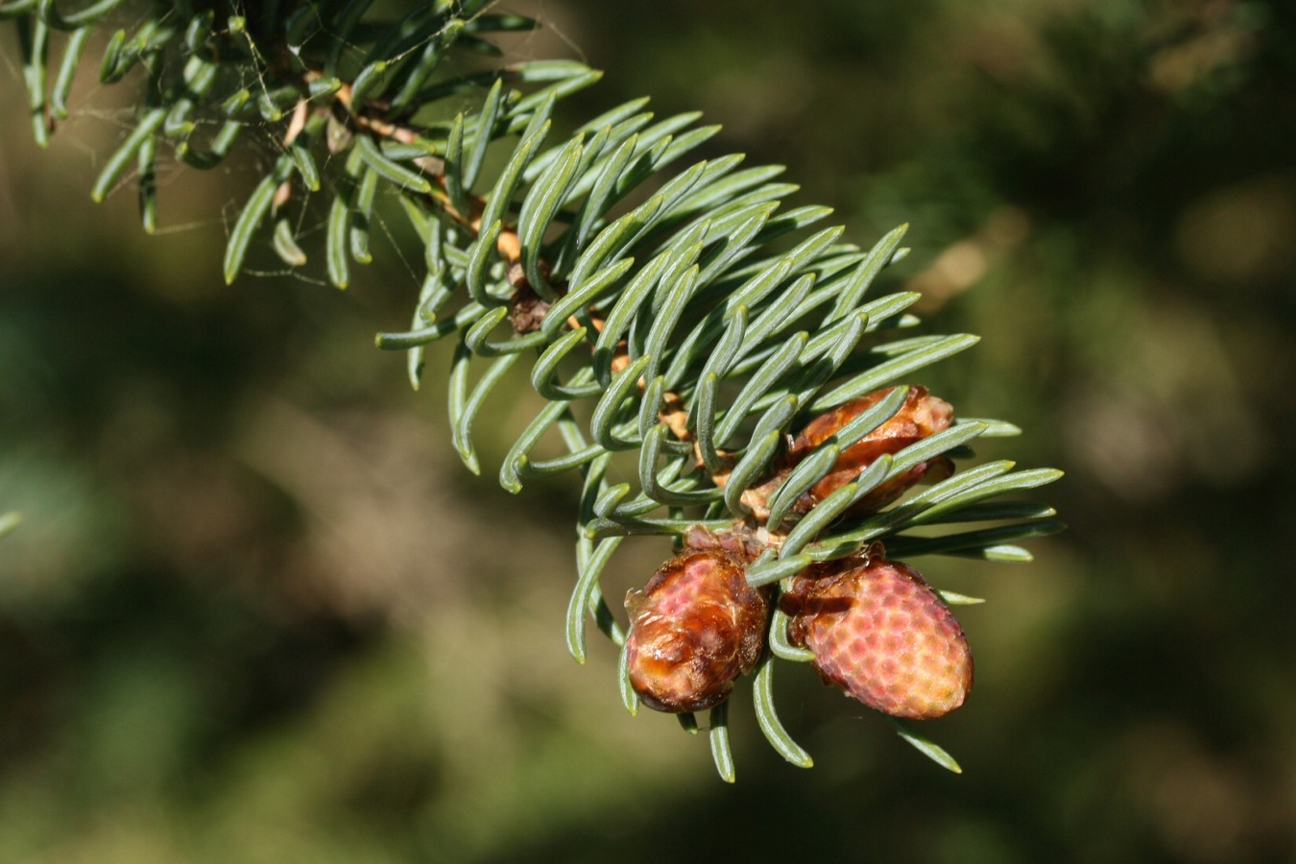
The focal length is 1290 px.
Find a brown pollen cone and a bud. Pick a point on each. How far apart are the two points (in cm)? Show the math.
Brown pollen cone: pixel (866, 449), depth ~ 8.3 cm
Bud: pixel (880, 636), depth ~ 7.7 cm
Offset across the image ~ 1.1 cm
Depth offset = 8.3 - 7.7 = 0.6 cm
Distance = sqrt(offset across the image**2 + depth offset**2) = sqrt(1.1**2 + 0.6**2) = 1.3 cm
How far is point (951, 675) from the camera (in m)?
0.08
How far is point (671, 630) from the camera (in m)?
0.08
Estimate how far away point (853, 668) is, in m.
0.08
